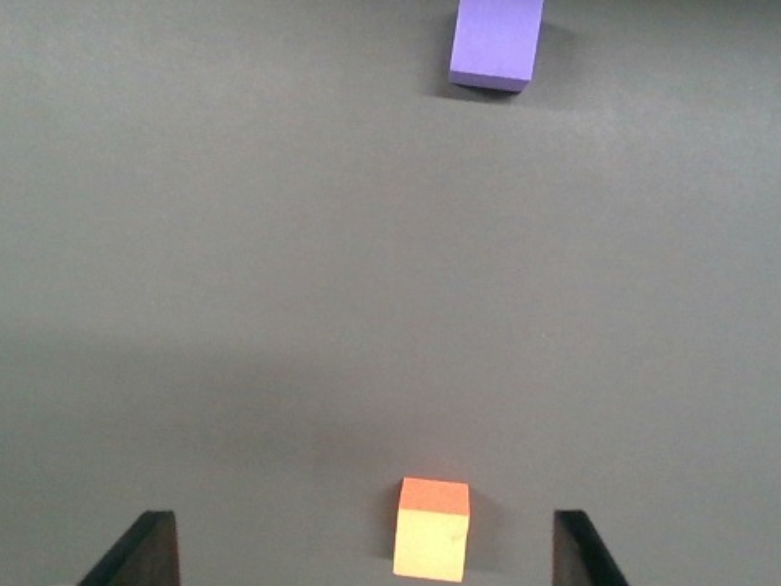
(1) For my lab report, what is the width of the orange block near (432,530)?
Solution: about 2.4 inches
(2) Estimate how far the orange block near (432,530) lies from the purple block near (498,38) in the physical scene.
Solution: about 15.7 inches
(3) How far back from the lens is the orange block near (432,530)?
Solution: about 21.6 inches
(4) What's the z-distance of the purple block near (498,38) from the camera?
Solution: about 18.6 inches
